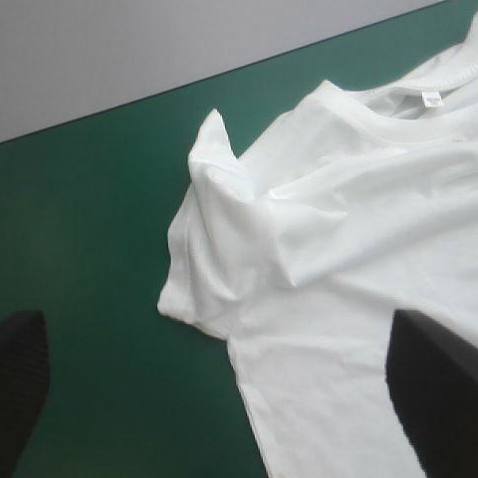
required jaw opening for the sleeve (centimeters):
7.2
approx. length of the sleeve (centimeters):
16.3
